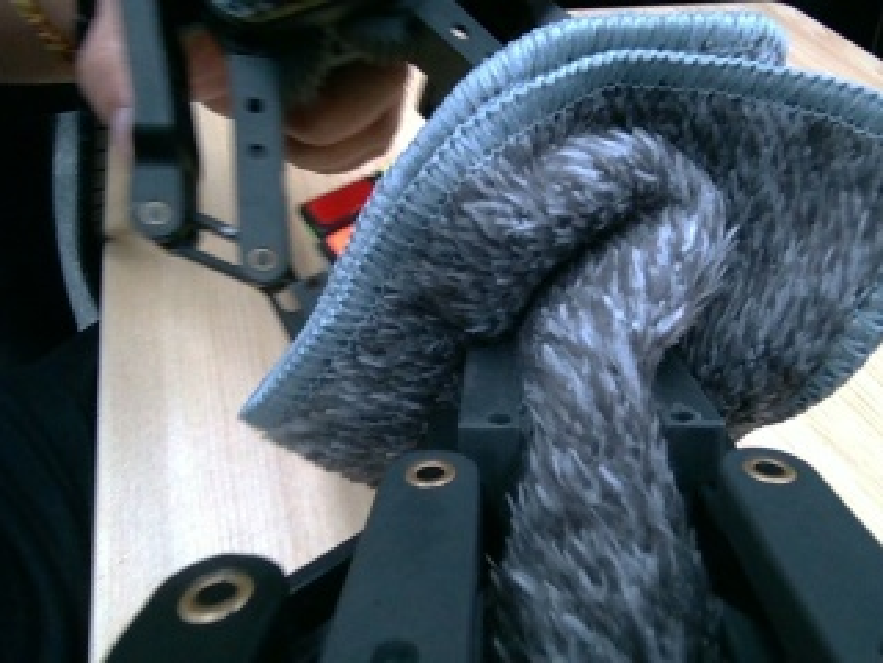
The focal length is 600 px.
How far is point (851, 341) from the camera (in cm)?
8.6
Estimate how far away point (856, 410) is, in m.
0.256
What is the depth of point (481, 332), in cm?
9.0
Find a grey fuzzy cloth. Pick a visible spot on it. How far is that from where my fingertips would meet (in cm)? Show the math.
Where the fingertips would meet: pixel (559, 366), depth ~ 11.2 cm
Grey fuzzy cloth: pixel (652, 197), depth ~ 8.2 cm
Ahead = object depth - fingertip depth = 8.2 - 11.2 = -3.0 cm
Right of the fingertips ~ 1.0 cm
Down from the fingertips ~ -2.5 cm
Straight-line distance = sqrt(ahead**2 + right**2 + down**2) = sqrt((-3.0)**2 + 1.0**2 + (-2.5)**2) = 4.0 cm
